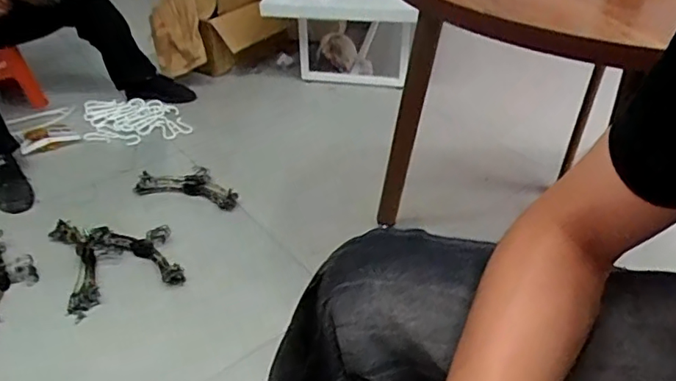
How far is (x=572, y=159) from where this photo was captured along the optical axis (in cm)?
136.0

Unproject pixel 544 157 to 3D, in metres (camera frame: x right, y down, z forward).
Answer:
(0.584, -0.093, 1.571)

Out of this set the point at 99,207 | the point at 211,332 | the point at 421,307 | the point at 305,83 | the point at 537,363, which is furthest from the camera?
the point at 305,83

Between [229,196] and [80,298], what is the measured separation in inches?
17.31

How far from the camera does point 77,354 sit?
1.118 m

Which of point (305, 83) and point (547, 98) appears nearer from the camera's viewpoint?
point (547, 98)

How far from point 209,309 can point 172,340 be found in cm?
10.0

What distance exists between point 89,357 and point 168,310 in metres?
0.179

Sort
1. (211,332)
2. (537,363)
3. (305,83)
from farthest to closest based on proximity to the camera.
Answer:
(305,83), (211,332), (537,363)

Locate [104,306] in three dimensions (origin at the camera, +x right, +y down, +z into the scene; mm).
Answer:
(-495, 246, 1177)

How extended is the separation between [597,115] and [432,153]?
381 mm

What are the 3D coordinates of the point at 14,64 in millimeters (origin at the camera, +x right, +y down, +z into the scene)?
(-1114, -434, 1909)

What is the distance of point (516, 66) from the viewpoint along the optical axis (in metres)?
1.338

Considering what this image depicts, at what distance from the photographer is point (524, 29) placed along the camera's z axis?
1.822 feet

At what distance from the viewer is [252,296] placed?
1.255 m

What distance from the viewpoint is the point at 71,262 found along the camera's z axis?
1256mm

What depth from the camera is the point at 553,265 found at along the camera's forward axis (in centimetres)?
39.1

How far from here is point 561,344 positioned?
15.23 inches

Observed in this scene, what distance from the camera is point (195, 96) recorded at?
2.000 meters

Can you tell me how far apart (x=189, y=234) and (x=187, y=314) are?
0.195 metres

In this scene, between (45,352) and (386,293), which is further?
(45,352)

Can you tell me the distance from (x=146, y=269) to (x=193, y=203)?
0.240 m

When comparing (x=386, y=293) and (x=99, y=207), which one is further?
(x=99, y=207)
